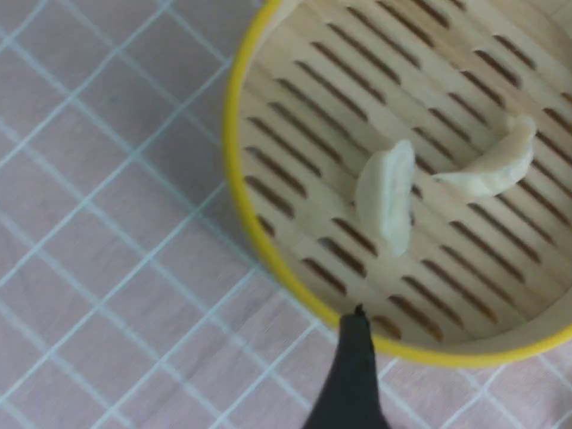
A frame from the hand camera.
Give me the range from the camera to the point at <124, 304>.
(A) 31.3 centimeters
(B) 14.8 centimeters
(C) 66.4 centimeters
(A) 31.3 centimeters
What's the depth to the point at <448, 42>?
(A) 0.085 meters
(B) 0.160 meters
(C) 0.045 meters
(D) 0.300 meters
(D) 0.300 meters
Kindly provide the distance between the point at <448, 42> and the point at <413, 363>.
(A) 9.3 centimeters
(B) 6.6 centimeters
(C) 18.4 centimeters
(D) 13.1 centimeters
(C) 18.4 centimeters
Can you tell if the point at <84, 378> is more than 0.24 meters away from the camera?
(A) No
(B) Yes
(B) Yes
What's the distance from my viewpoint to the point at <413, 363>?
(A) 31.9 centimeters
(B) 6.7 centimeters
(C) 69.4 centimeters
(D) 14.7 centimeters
(A) 31.9 centimeters
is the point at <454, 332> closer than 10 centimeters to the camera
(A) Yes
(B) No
(B) No
